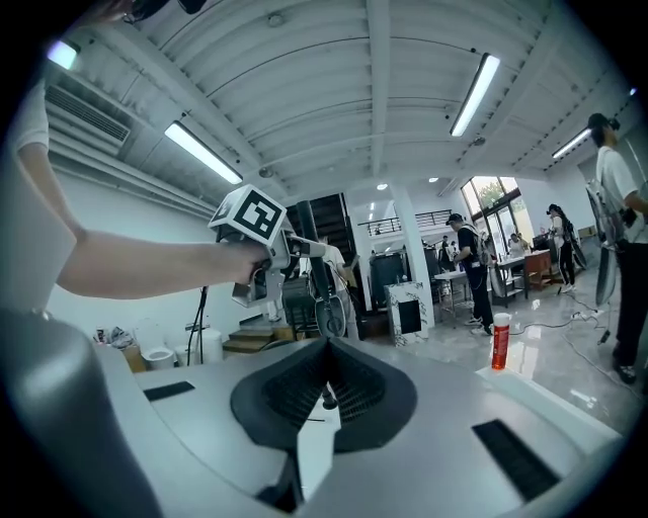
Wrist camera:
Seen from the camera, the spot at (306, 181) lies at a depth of 148.2 in.
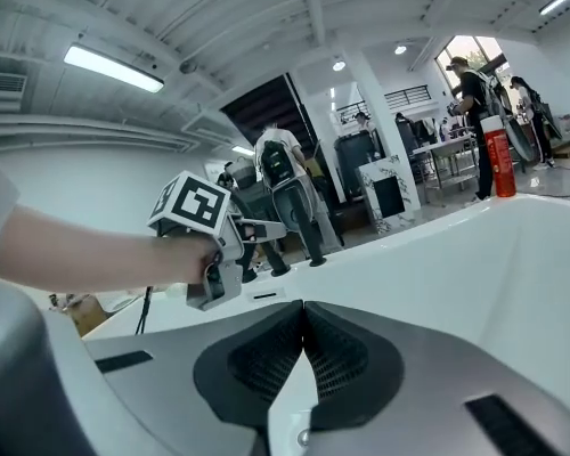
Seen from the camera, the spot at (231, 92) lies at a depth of 118.6 in.
